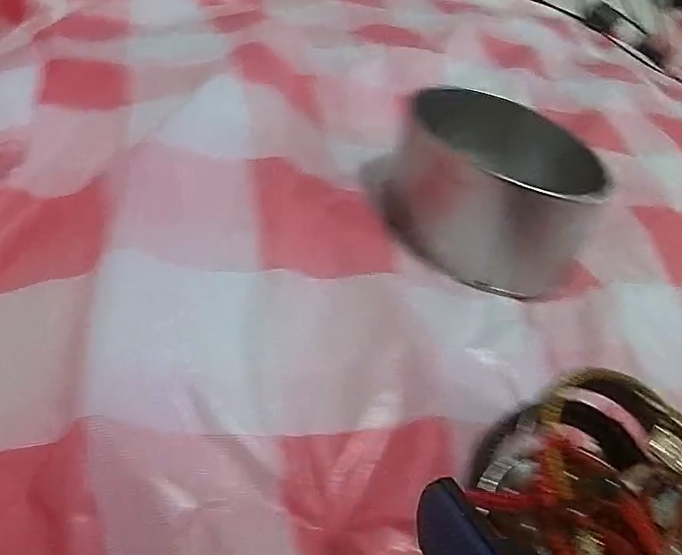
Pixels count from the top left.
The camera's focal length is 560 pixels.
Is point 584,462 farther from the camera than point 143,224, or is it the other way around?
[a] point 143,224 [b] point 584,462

[a] point 143,224

